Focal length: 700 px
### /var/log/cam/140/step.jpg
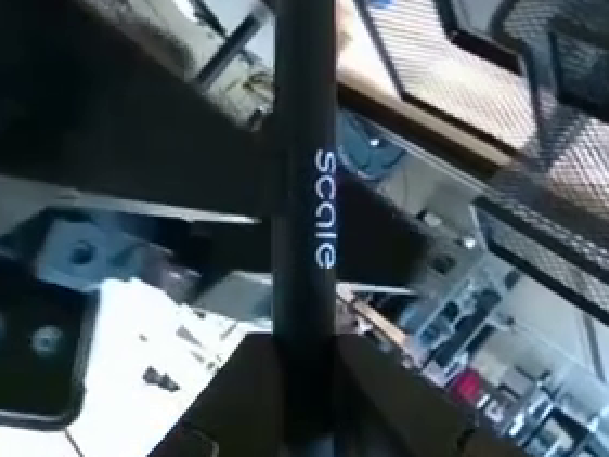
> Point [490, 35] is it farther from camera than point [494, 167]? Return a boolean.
false
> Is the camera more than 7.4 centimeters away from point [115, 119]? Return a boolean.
true
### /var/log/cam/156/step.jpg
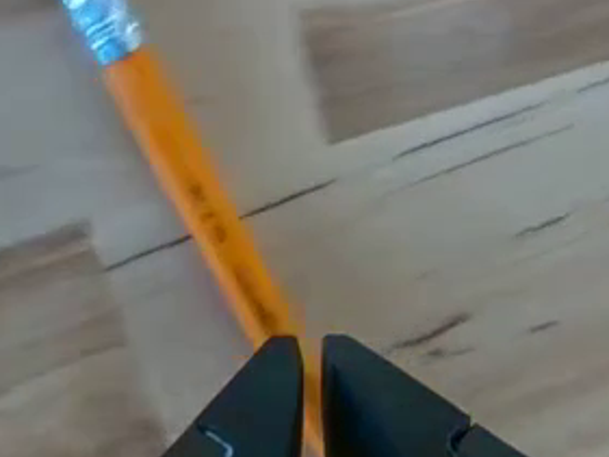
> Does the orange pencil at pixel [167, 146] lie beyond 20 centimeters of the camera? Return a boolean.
false
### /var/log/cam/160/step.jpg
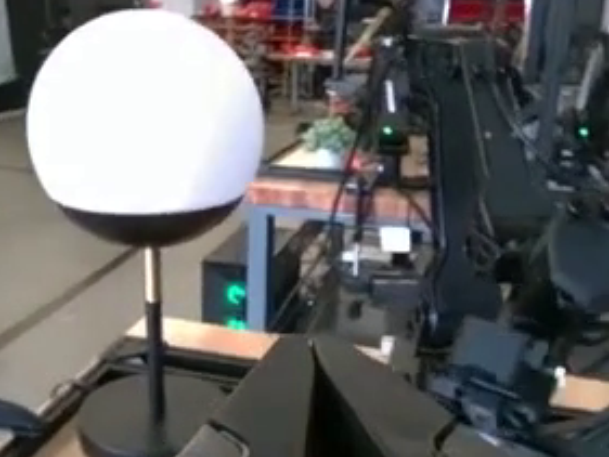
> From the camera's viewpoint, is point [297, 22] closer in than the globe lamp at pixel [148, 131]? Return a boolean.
false
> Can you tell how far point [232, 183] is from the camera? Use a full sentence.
The camera's distance to point [232, 183] comes out to 59.2 centimeters.
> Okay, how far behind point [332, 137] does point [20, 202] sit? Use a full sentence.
Seen from the camera, point [20, 202] lies further off than point [332, 137] by about 260.5 centimeters.
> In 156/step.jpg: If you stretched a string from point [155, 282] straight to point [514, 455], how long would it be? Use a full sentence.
Point [155, 282] and point [514, 455] sit about 6.6 centimeters from each other.
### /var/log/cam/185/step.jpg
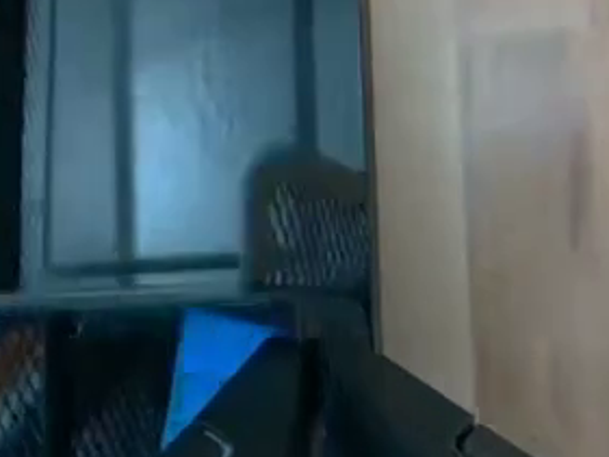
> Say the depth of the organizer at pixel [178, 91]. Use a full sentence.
From the viewpoint of this photo, the organizer at pixel [178, 91] is 19.2 centimeters away.
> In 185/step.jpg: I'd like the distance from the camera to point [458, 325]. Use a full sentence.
From where the picture was taken, point [458, 325] is about 17.0 centimeters away.
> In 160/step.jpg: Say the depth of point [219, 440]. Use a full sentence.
The z-distance from the camera to point [219, 440] is 6.9 centimeters.
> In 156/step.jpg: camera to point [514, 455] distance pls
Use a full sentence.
The depth of point [514, 455] is 6.9 centimeters.
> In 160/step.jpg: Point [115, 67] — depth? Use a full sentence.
Looking through the camera, point [115, 67] is about 54.2 centimeters away.
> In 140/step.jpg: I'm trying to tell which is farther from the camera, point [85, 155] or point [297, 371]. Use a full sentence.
Given point [85, 155] and point [297, 371], the farther one from the lens is point [85, 155].
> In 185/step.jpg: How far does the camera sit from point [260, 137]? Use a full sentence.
Looking through the camera, point [260, 137] is about 18.4 centimeters away.
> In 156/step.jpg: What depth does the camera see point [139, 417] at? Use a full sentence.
Point [139, 417] lies at roughly 12.0 centimeters from the camera.
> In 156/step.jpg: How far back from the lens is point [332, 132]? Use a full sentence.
Looking through the camera, point [332, 132] is about 11.7 centimeters away.
